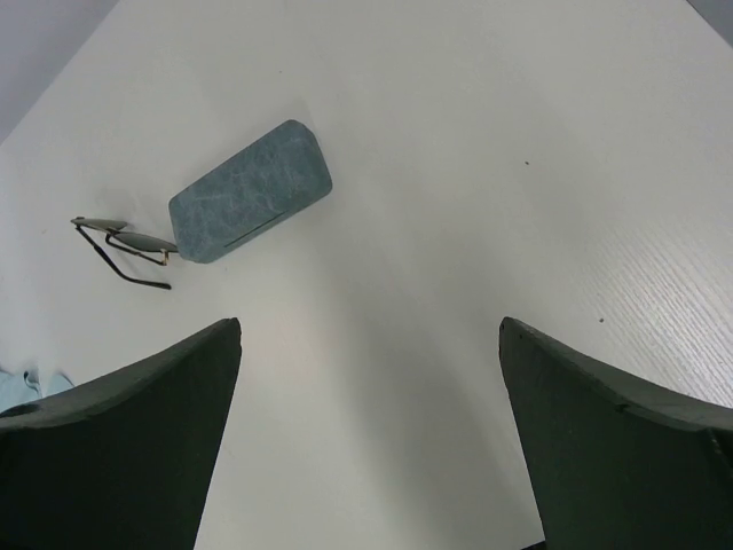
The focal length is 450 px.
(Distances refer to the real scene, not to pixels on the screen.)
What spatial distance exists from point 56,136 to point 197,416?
2.074ft

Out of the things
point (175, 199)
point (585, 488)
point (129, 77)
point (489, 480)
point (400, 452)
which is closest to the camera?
point (585, 488)

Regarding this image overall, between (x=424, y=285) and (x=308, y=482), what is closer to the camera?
(x=424, y=285)

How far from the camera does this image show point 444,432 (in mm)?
341

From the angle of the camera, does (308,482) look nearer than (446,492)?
No

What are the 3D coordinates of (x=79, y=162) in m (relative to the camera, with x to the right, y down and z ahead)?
(-0.358, -0.135, 0.560)

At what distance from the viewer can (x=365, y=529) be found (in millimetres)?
360

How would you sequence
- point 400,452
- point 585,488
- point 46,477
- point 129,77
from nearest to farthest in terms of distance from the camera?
1. point 46,477
2. point 585,488
3. point 400,452
4. point 129,77

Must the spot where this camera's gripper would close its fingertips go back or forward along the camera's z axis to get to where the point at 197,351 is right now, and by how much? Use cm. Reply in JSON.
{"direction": "back", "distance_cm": 3.5}

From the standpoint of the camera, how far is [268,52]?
17.58 inches

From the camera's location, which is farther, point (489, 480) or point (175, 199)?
point (175, 199)

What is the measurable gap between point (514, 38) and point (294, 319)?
0.291m

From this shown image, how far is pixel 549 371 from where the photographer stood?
10.6 cm

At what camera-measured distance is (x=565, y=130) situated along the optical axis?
1.061 ft

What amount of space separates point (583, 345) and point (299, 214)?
10.10 inches

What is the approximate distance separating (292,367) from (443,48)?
300 millimetres

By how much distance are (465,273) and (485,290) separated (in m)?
0.020

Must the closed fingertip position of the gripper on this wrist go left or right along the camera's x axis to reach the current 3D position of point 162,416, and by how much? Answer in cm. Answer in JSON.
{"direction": "left", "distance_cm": 4.2}

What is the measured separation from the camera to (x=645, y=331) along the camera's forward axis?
29.2 centimetres

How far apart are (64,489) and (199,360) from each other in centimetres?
5.0

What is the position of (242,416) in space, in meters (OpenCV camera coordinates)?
(-0.116, 0.137, 0.418)

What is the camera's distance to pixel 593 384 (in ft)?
0.285

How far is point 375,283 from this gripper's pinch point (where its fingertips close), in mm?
223

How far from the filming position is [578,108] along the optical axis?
1.053 feet

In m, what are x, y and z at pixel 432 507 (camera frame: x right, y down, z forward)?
(0.052, 0.183, 0.340)

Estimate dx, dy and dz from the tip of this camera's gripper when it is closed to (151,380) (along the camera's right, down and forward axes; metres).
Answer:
(-0.043, 0.006, -0.058)

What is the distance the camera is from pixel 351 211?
387mm
